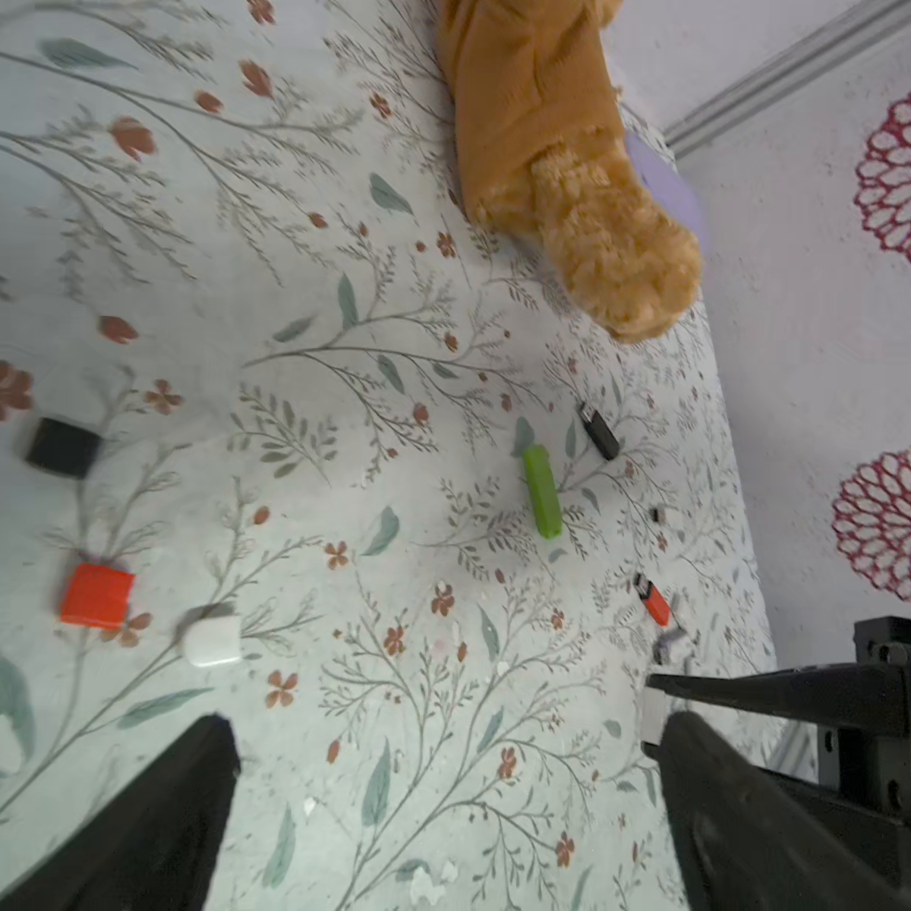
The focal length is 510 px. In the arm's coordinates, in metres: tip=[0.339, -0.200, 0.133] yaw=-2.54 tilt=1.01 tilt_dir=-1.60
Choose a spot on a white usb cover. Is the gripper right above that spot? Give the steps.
White usb cover: pixel (210, 640)
Spot straight below the gripper: (212, 676)
Error right in the picture ≈ -0.004 m
Error up in the picture ≈ 0.012 m
Picture right, in the arm's axes = (cos(yaw), sin(yaw)) = (cos(-2.54), sin(-2.54)) = (-0.824, -0.566)
Picture up, in the arm's axes = (-sin(yaw), cos(yaw)) = (0.566, -0.824)
Move = error right × picture right + error up × picture up = -0.004 × (-0.824, -0.566) + 0.012 × (0.566, -0.824) = (0.010, -0.008) m
New position = tip + move = (0.339, -0.200) + (0.010, -0.008) = (0.349, -0.208) m
Distance to move = √(0.010² + (-0.008)²) = 0.013 m
Lined up (within 0.02 m)? 0.013 < 0.02, so yes
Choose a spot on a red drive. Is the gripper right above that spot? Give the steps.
Red drive: pixel (650, 596)
Spot straight below the gripper: (212, 676)
Error right in the picture ≈ 0.350 m
Error up in the picture ≈ 0.030 m
Picture right, in the arm's axes = (cos(yaw), sin(yaw)) = (cos(-2.54), sin(-2.54)) = (-0.824, -0.566)
Picture up, in the arm's axes = (-sin(yaw), cos(yaw)) = (0.566, -0.824)
Move = error right × picture right + error up × picture up = 0.350 × (-0.824, -0.566) + 0.030 × (0.566, -0.824) = (-0.271, -0.223) m
New position = tip + move = (0.339, -0.200) + (-0.271, -0.223) = (0.068, -0.423) m
Distance to move = √((-0.271)² + (-0.223)²) = 0.351 m
Lined up (within 0.02 m)? 0.351 ≥ 0.02, so no
